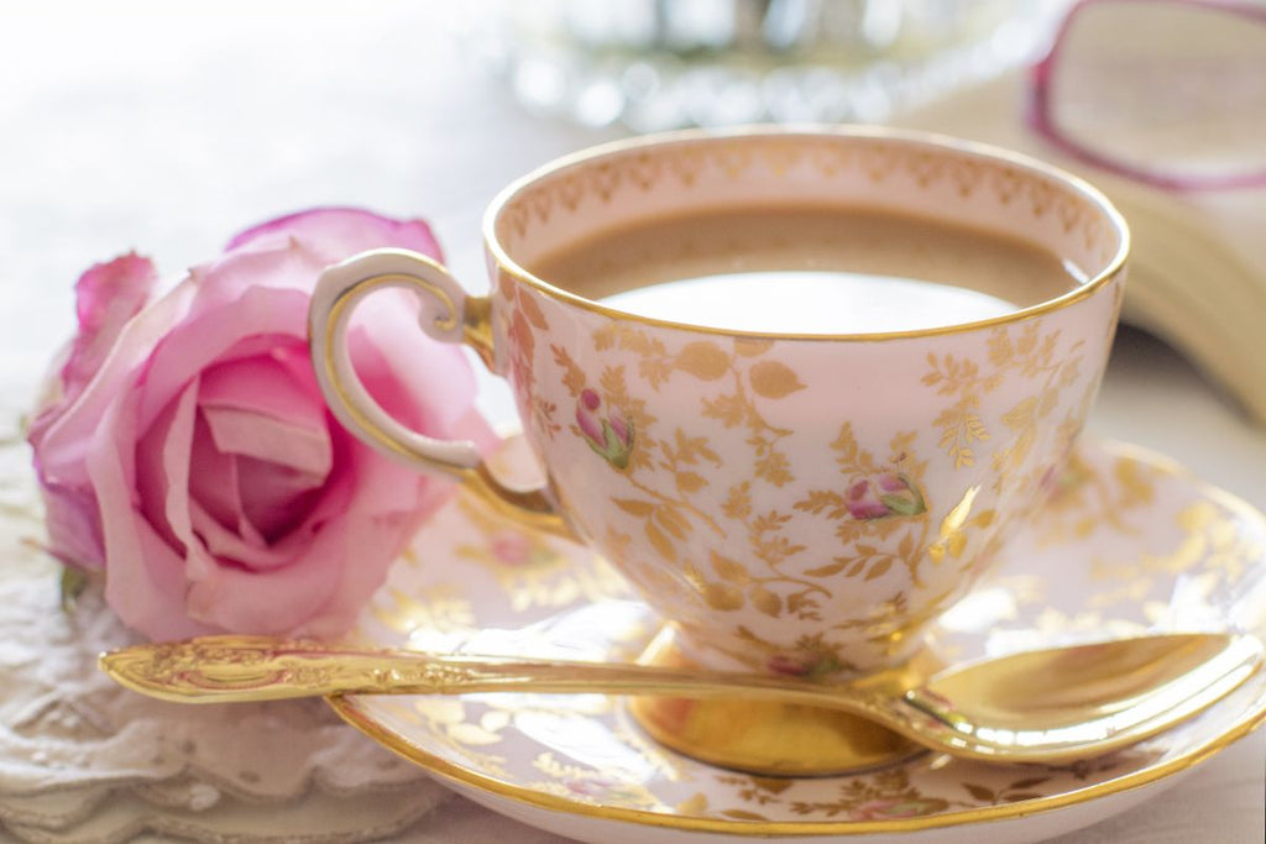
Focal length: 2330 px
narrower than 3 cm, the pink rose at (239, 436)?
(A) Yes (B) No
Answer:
B
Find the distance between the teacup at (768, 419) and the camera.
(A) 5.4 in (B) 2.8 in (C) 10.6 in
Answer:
C
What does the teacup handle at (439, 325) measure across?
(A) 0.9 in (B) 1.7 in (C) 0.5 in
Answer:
A
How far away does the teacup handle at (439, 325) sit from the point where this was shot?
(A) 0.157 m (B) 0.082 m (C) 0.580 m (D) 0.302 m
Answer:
D
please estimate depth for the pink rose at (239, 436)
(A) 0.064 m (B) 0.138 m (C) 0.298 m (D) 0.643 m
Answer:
C
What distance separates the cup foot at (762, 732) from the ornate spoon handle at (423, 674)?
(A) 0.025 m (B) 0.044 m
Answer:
B
